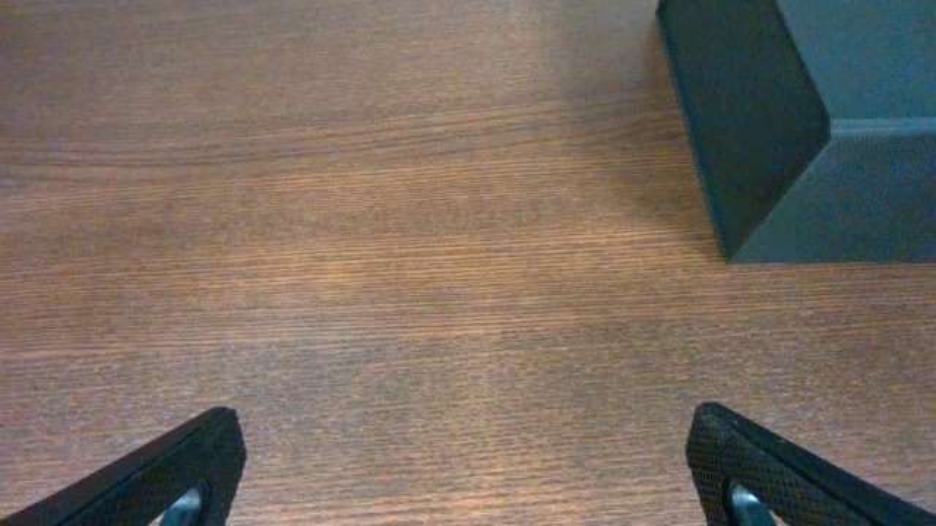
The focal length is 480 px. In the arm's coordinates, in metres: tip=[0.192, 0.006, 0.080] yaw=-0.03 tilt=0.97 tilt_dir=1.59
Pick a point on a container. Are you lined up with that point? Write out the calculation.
Container: pixel (797, 124)
Where the gripper would land if it went straight down: (482, 478)
Gap right in the image ~ 0.109 m
Gap up in the image ~ 0.100 m
Image right, in the arm's axes = (cos(yaw), sin(yaw)) = (cos(-0.03), sin(-0.03)) = (1.000, -0.030)
Image up, in the arm's axes = (-sin(yaw), cos(yaw)) = (0.030, 1.000)
Move = gap right * image right + gap up * image up = 0.109 * (1.000, -0.030) + 0.100 * (0.030, 1.000) = (0.112, 0.097) m
Goal = tip + move = (0.192, 0.006) + (0.112, 0.097) = (0.304, 0.103) m
Distance to move = sqrt(0.112**2 + 0.097**2) = 0.148 m
Lined up (within 0.02 m)? 0.148 >= 0.02, so no
